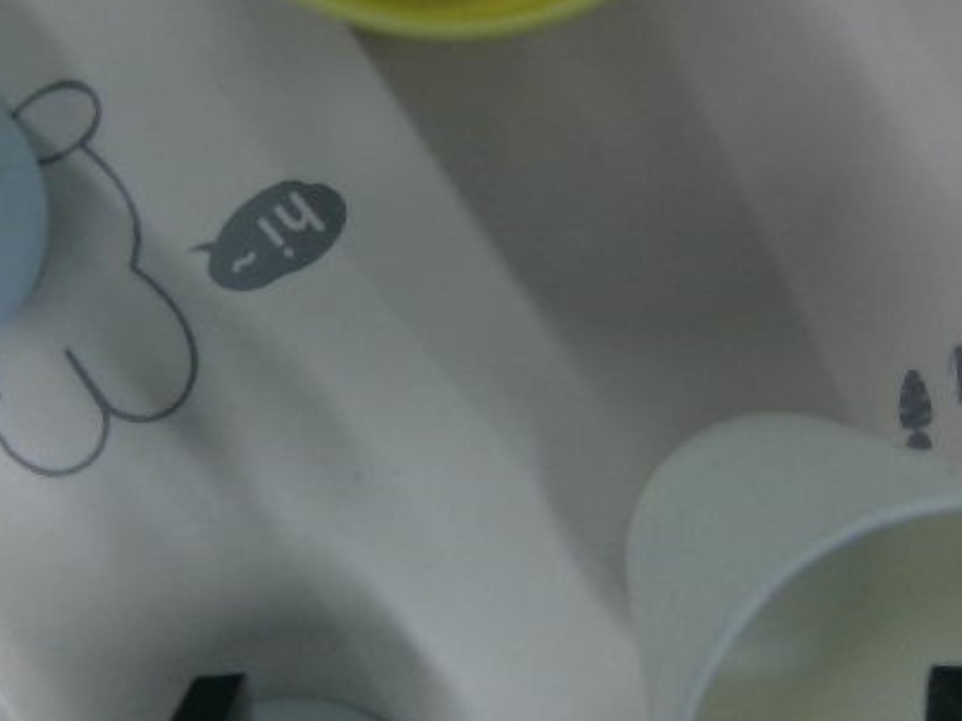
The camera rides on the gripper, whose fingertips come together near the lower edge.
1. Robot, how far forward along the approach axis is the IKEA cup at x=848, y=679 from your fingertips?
5.6 centimeters.
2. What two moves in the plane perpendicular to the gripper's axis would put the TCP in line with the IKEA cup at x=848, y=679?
Right 5.7 centimeters / down 2.4 centimeters.
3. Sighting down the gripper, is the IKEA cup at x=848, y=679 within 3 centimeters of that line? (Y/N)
N.
